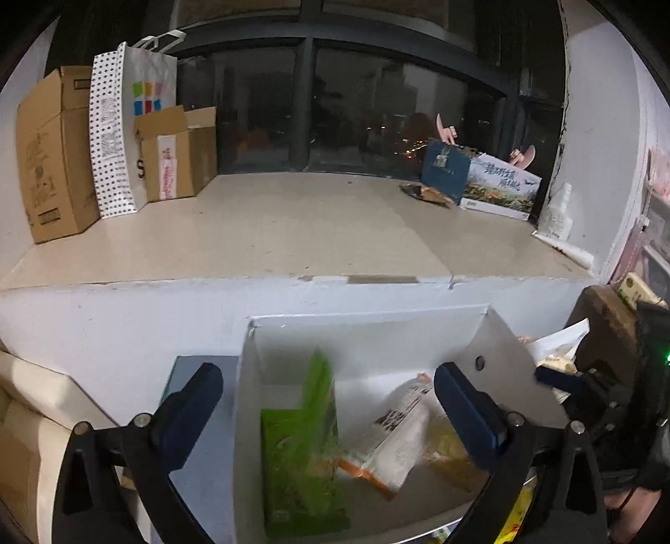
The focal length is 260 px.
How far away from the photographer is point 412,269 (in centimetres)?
30.8

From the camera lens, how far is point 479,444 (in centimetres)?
6.4

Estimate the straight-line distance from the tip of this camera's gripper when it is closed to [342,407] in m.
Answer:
0.19

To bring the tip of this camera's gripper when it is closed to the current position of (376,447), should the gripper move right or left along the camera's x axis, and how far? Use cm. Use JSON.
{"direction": "right", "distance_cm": 4.3}

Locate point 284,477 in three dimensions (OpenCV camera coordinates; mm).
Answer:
(-43, 177, 193)

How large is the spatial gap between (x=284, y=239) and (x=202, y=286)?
13.3 cm

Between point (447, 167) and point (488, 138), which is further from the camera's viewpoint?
point (488, 138)

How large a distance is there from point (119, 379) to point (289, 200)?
0.49 metres

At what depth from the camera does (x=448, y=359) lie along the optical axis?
1.064 feet

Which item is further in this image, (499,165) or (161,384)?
(499,165)

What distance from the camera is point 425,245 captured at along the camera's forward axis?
367 millimetres

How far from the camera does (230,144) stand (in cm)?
62.8

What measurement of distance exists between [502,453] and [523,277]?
38.6 centimetres

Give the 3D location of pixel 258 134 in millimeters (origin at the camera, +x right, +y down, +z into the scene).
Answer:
(-205, -447, 625)

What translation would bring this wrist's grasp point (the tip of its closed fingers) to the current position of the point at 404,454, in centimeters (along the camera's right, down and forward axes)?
(6.9, 11.9, 6.7)

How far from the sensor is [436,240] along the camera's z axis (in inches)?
15.29

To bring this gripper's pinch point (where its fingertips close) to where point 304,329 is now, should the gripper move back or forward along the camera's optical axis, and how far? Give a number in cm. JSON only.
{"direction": "forward", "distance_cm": 11.8}

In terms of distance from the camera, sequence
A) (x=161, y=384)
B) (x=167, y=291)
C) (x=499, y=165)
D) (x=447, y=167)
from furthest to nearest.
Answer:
1. (x=447, y=167)
2. (x=499, y=165)
3. (x=161, y=384)
4. (x=167, y=291)

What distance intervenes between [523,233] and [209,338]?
0.71 meters

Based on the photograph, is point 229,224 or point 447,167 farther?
point 447,167

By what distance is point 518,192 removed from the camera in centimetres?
55.2

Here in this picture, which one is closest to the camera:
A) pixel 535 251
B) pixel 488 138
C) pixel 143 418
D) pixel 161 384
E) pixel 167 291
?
pixel 143 418

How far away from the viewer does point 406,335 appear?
10.87 inches

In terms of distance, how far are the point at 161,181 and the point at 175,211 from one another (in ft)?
0.38

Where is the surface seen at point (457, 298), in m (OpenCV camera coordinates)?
(0.175, 0.012, 0.325)

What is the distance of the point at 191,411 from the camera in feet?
0.25

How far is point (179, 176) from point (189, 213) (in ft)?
0.42
